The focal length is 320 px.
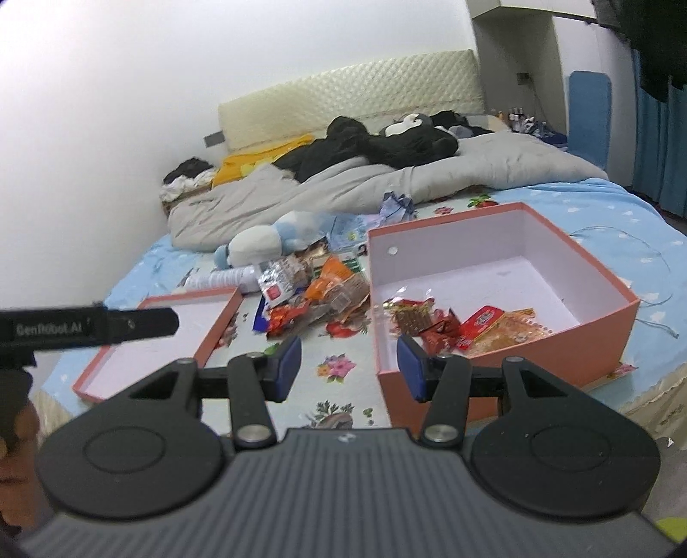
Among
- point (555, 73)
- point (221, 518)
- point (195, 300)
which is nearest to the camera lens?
point (221, 518)

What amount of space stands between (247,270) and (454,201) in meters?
0.60

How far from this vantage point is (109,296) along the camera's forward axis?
34.40 inches

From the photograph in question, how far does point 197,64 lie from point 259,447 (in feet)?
8.50

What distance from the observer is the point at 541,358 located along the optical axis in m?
0.26

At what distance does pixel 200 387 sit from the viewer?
8.1 centimetres

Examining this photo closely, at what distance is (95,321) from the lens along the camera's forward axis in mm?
113

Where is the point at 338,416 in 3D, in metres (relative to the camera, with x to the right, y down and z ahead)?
(-0.014, 0.192, 0.377)

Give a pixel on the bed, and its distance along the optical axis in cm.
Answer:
[339,368], 45.0 cm

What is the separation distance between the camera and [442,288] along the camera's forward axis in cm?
55.7

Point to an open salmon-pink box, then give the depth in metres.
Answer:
(560,356), 0.263 metres

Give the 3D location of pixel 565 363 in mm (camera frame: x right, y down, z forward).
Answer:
(228, 103, 268)

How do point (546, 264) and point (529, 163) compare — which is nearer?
point (546, 264)

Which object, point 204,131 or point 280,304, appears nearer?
point 280,304

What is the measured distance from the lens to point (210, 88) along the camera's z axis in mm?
1926

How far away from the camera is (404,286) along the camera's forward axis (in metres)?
0.59

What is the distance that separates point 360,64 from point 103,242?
190.4 cm

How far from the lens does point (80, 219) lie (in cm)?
118.4

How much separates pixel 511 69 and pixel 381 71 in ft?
3.05
